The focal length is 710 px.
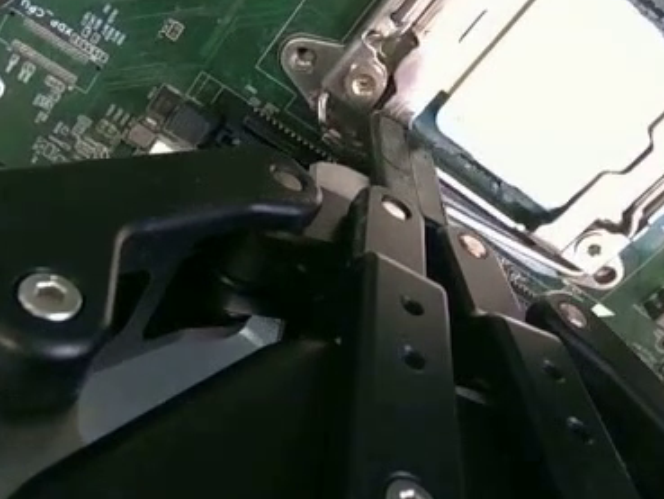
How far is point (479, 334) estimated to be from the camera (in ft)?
0.334

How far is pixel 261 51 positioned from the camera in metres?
0.151

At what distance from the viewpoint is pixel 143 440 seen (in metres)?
0.067

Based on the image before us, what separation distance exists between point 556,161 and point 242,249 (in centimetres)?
8.4

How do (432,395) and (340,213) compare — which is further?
(340,213)

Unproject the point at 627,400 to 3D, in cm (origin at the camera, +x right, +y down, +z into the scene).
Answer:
(4.3, 2.2, 10.5)

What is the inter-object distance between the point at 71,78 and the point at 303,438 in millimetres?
111

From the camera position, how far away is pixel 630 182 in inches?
6.36

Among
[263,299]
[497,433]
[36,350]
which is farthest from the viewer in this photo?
[263,299]

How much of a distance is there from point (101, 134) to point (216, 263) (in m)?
0.072

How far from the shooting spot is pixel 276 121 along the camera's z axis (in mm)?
160

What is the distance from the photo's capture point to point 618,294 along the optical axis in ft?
0.615

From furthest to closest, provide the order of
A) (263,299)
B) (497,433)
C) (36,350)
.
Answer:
(263,299) → (497,433) → (36,350)

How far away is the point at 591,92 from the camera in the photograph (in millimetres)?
147

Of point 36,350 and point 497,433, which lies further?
point 497,433

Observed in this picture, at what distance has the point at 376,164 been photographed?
0.136 m

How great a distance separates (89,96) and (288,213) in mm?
75

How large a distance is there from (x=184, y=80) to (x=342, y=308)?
0.269 feet

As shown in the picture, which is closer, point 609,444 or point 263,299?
point 609,444

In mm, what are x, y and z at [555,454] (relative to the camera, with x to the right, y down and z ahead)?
(24, 22, 79)

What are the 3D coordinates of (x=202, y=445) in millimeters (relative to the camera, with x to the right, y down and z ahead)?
(-12, 19, 70)

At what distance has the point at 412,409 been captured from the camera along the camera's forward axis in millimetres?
76
